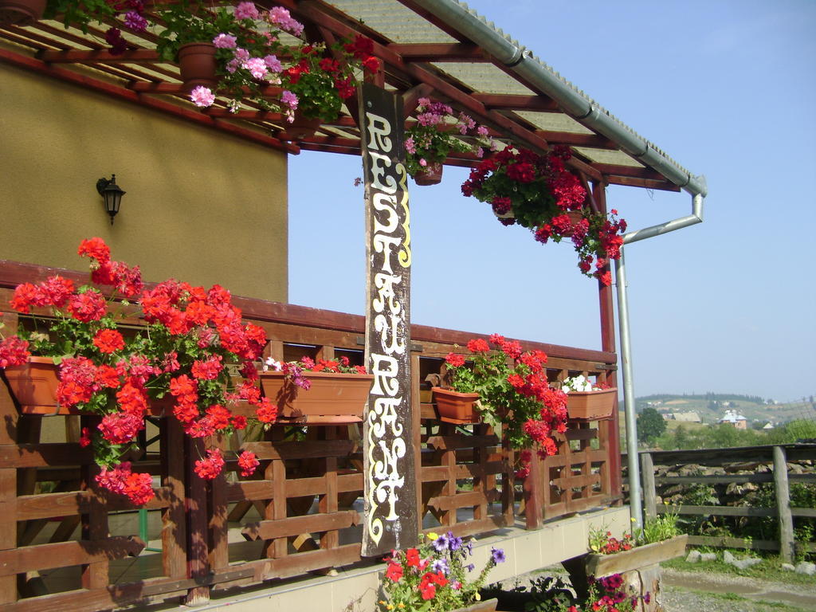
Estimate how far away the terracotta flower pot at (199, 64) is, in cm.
428.9
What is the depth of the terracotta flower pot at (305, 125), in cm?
493.0
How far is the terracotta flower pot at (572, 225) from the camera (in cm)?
719.9
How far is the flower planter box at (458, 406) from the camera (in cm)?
525.8
